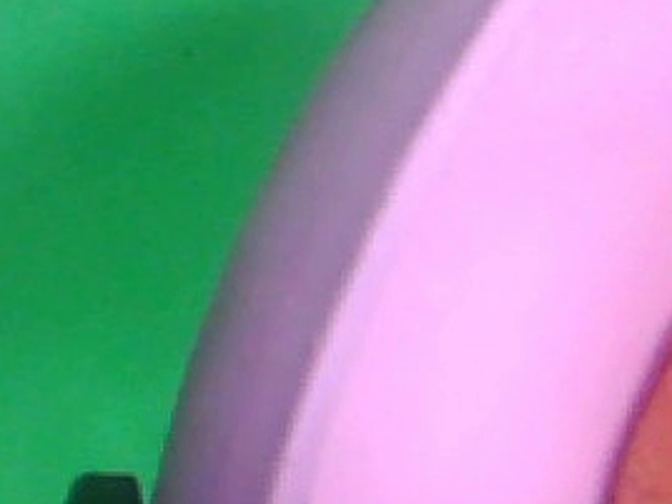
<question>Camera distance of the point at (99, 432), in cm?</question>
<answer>It's roughly 30.7cm from the lens.</answer>
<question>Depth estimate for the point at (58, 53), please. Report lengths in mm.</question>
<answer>Estimated at 278mm.</answer>
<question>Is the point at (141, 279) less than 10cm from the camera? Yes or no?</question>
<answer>No.</answer>
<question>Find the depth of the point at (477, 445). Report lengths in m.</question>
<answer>Its depth is about 0.156m.</answer>
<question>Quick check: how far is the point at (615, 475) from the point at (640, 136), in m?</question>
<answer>About 0.046m apart.</answer>
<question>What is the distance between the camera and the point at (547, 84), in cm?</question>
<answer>I'd say 14.6cm.</answer>
